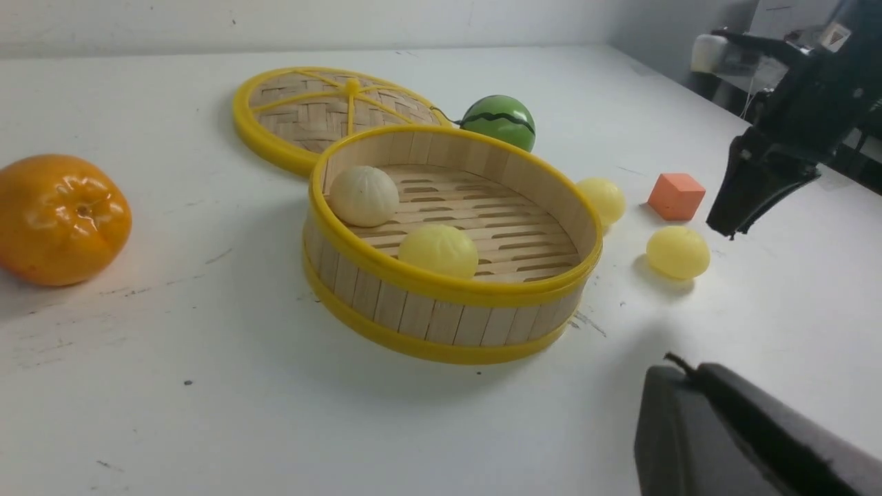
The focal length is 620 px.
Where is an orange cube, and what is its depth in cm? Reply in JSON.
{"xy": [678, 191], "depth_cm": 60.5}
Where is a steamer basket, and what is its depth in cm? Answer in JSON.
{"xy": [479, 187], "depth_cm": 53.5}
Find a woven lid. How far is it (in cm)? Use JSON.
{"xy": [301, 105], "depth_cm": 57.8}
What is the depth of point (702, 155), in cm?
78.8
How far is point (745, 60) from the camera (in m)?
0.44
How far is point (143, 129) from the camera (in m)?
0.55
